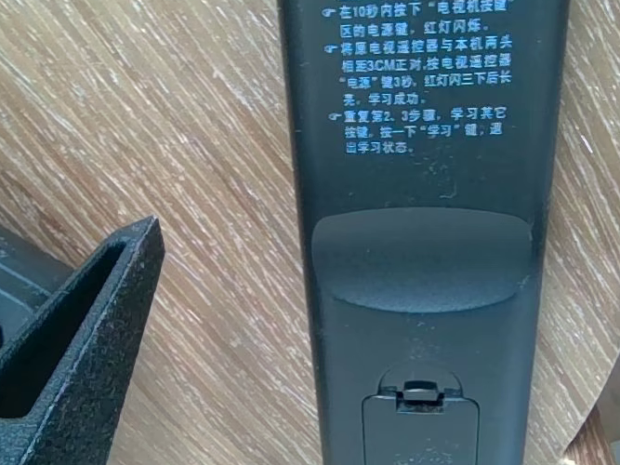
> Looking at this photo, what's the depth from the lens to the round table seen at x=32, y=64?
About 0.140 meters
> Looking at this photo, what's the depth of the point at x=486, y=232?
About 0.112 meters
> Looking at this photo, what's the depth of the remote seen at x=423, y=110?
About 0.105 meters
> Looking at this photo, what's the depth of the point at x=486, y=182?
About 0.108 meters
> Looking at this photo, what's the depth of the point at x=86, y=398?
About 0.093 meters
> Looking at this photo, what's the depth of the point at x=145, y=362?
About 0.168 meters
